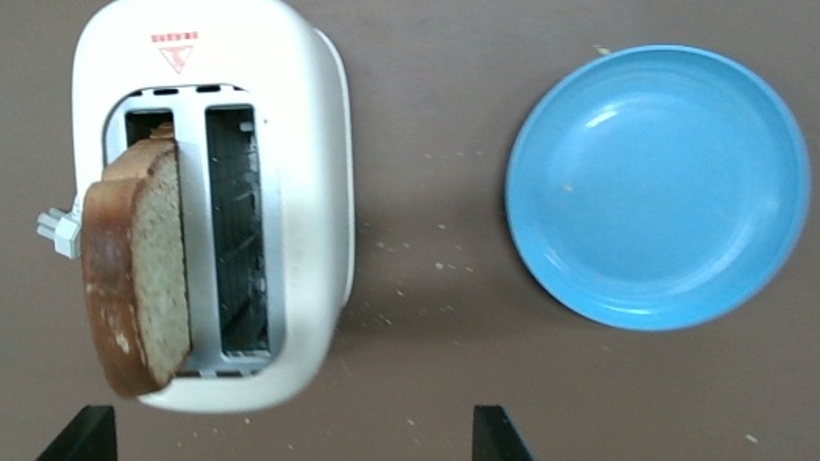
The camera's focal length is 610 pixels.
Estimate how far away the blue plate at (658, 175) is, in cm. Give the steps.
Real size ≈ 19.8 cm
Edges: (658, 46), (658, 328)
Apparent size = 328 − 46 = 282 px
Depth = focal length × real size ÷ apparent size = 610 × 19.8 ÷ 282 = 42.8 cm
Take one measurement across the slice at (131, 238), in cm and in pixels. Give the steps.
Real size ≈ 10.4 cm
Edges: (125, 152), (143, 392)
Apparent size = √((143 − 125)² + (392 − 152)²) = 241 px
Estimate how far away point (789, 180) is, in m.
0.410
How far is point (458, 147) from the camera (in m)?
0.448
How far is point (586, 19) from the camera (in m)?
0.429
